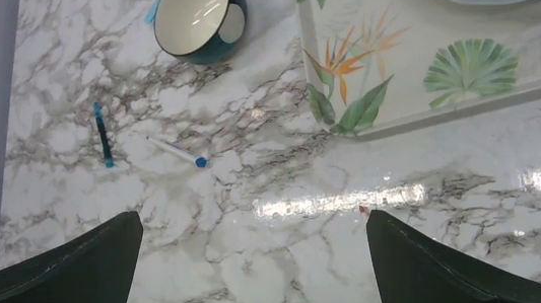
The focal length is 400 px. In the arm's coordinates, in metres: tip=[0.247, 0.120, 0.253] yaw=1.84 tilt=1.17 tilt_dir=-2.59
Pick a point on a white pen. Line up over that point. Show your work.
White pen: pixel (199, 161)
Going straight down, the gripper lands at: (411, 240)
Offset right in the image ~ -0.240 m
Offset up in the image ~ 0.101 m
Image right, in the arm's axes = (cos(yaw), sin(yaw)) = (cos(1.84), sin(1.84)) = (-0.266, 0.964)
Image up, in the arm's axes = (-sin(yaw), cos(yaw)) = (-0.964, -0.266)
Move = offset right * image right + offset up * image up = -0.240 * (-0.266, 0.964) + 0.101 * (-0.964, -0.266) = (-0.034, -0.258) m
Target = tip + move = (0.247, 0.120) + (-0.034, -0.258) = (0.213, -0.138) m
Length of the move = sqrt((-0.034)**2 + (-0.258)**2) = 0.260 m
Lined up before the move (within 0.02 m)? 0.260 >= 0.02, so no
